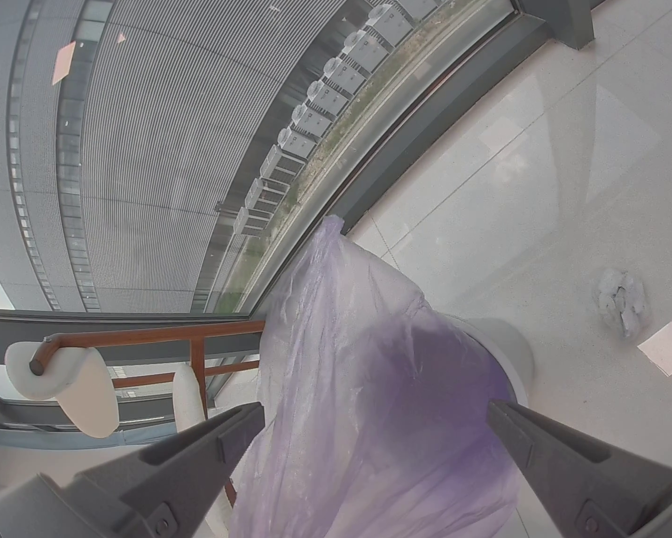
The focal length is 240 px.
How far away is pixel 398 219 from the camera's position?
0.571 m

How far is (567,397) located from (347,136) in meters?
0.703

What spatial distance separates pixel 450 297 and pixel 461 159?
0.297 meters

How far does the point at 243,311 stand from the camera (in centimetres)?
105.8

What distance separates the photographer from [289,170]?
59.2 cm

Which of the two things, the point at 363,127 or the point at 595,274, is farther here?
the point at 363,127

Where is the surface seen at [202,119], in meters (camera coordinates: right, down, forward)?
(-0.272, -0.294, 0.423)

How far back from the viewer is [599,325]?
0.771 ft

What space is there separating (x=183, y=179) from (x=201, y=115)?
0.523ft

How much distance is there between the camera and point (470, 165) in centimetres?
43.8

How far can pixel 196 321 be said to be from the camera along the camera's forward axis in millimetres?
950

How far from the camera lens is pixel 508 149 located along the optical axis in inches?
14.75

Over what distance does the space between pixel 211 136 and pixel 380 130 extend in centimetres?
38.3

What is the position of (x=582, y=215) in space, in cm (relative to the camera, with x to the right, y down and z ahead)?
(39.5, -9.8, 27.1)

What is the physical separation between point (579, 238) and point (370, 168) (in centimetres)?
48.0

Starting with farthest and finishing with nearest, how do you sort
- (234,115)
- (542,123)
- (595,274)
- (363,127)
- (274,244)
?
1. (274,244)
2. (363,127)
3. (234,115)
4. (542,123)
5. (595,274)

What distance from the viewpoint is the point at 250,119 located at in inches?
18.09

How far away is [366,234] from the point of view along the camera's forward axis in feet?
2.130

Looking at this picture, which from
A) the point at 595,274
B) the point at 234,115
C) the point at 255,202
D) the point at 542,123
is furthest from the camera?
the point at 255,202

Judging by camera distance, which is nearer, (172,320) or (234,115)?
(234,115)

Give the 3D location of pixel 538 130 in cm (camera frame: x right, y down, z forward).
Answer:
(36.8, -27.5, 32.8)

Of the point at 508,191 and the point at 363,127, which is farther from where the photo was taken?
the point at 363,127

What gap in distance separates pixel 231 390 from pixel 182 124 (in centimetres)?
157.8
